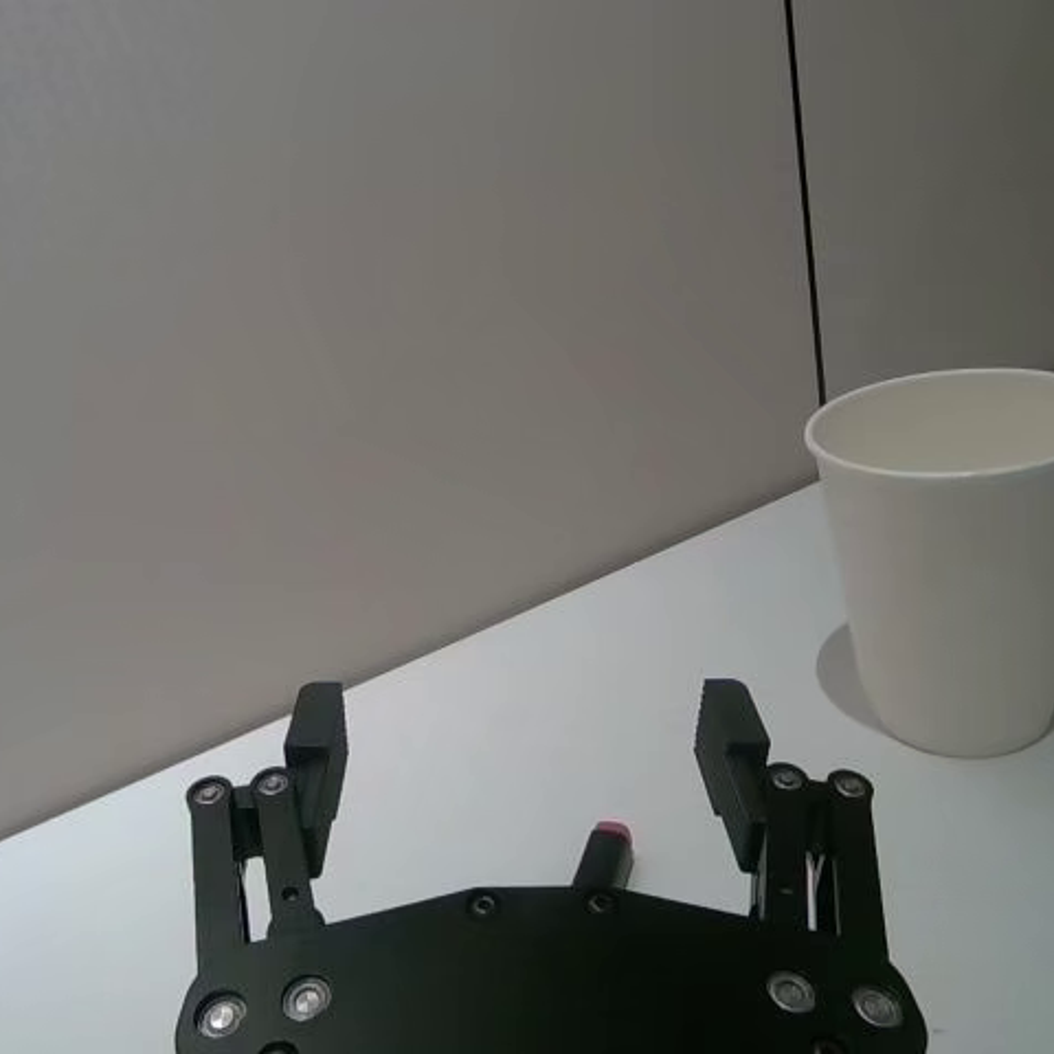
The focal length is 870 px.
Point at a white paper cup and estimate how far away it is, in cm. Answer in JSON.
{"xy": [929, 521], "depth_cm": 24.3}
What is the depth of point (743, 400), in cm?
47.1
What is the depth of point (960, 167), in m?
0.479
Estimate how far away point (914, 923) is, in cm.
24.4
